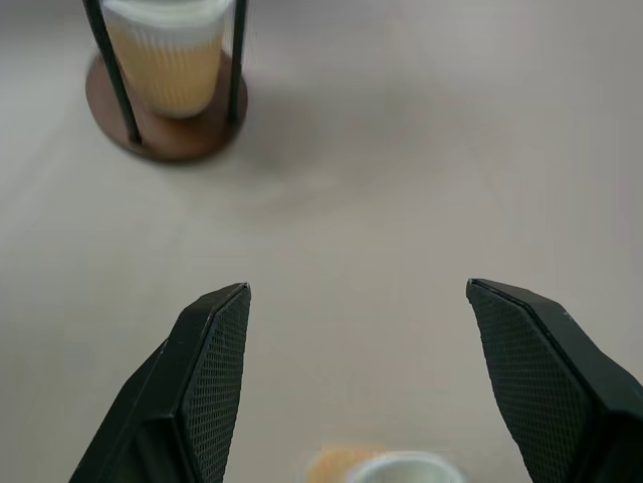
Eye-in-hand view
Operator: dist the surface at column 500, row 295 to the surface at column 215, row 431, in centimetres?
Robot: 6.5cm.
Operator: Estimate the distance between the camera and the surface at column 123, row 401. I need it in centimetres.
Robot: 6.1cm.
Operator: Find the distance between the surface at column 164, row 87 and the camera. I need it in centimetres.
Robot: 22.2cm.
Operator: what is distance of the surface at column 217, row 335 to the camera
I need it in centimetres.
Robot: 7.6cm.
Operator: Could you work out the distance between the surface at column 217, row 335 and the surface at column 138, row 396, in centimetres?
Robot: 1.8cm.
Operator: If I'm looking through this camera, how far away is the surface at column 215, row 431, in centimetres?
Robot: 7.1cm.
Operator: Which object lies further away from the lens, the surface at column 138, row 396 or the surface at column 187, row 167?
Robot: The surface at column 187, row 167.
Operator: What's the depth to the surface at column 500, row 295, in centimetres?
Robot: 8.8cm.
